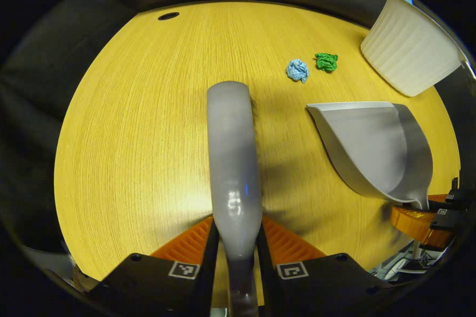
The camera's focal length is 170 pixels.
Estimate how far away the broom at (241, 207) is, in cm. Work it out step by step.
True size: about 3.6 cm
Endpoints: (212, 210), (261, 206)
Size in the image = sqrt((261 - 212)^2 + (210 - 206)^2) = 49 px
Distance from the camera = focal length * true size / size in the image = 170 * 3.6 / 49 = 12.5 cm
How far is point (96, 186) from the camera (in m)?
0.150
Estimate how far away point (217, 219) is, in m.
0.117
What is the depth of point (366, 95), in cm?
21.1
